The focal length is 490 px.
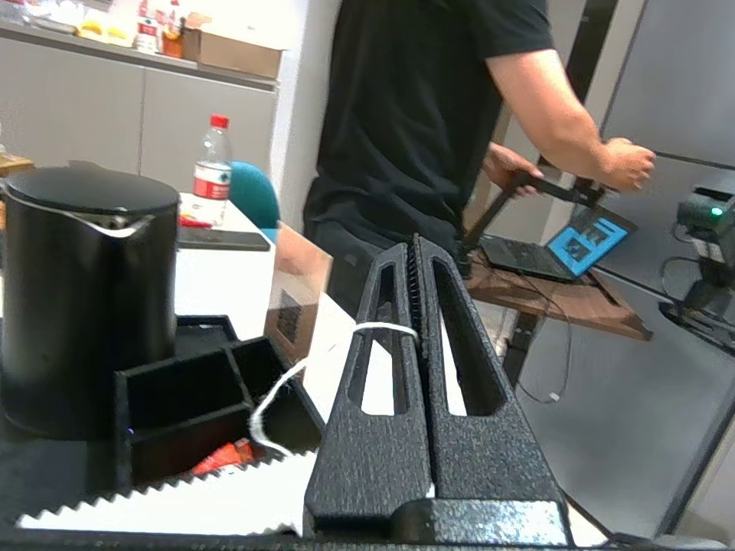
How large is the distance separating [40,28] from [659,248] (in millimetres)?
2016

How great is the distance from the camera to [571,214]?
4.678 feet

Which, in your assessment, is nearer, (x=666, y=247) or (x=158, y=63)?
(x=666, y=247)

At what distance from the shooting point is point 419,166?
2.851 feet

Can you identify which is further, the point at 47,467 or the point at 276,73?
the point at 276,73

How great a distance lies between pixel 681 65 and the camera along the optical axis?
1.218 meters

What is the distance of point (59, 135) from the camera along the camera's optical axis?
176.0 centimetres

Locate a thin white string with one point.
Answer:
[292, 374]

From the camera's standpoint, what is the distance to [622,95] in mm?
1356

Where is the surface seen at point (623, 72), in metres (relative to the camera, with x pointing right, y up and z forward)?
(0.706, 0.561, 1.355)

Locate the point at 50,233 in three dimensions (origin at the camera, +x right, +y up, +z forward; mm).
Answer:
(-205, 27, 321)

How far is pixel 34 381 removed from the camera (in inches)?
13.89

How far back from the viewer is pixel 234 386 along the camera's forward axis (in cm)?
36.3

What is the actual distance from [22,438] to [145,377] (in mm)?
97

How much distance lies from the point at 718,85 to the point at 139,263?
4.383 ft

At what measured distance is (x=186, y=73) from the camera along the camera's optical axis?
188.1 centimetres

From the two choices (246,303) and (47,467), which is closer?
(47,467)

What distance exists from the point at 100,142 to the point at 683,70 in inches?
73.54
